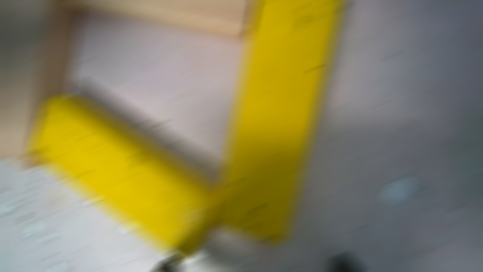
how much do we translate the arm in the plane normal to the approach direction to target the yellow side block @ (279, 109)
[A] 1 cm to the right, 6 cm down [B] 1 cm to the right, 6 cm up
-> B
